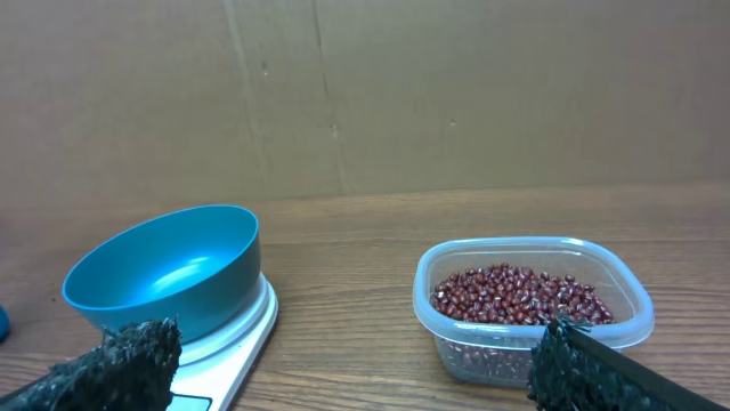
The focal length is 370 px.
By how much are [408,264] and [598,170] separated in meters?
0.351

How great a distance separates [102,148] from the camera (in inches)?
27.99

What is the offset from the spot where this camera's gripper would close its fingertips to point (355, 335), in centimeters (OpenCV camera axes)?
(-0.6, 9.0, 25.7)

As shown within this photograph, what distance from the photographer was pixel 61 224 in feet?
2.348

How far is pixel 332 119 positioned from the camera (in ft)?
1.990

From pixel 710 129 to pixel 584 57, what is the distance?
0.205m

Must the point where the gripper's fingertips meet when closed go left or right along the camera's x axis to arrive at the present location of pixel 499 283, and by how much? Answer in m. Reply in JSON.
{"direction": "right", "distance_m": 0.116}

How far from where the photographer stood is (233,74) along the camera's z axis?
0.604 metres

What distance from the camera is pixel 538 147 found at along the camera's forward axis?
0.566m

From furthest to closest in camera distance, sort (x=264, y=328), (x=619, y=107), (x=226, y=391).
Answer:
(x=619, y=107) > (x=264, y=328) > (x=226, y=391)

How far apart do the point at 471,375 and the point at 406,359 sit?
0.061 meters

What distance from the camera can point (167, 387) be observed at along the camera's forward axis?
0.090m

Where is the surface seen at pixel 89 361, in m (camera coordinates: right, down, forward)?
(-0.050, 0.029, 0.067)

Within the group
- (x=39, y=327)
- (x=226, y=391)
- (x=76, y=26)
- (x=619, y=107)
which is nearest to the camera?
(x=226, y=391)

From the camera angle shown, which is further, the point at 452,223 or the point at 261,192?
the point at 261,192

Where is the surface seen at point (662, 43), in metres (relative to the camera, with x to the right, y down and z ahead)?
(0.396, -0.211, 0.483)

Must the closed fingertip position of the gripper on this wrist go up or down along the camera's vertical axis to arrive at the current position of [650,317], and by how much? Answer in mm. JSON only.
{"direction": "down", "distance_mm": 37}

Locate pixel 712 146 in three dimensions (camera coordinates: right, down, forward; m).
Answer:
(0.498, -0.081, 0.522)

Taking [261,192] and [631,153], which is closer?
[631,153]

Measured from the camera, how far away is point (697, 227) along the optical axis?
1.424 feet

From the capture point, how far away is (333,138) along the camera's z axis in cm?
61.9

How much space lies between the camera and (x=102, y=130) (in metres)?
0.694

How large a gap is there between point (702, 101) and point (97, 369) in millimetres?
693

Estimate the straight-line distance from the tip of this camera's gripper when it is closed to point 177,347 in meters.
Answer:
0.048

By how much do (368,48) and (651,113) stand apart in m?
0.415

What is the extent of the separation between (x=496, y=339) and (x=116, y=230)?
26.45 inches

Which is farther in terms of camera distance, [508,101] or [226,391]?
[508,101]
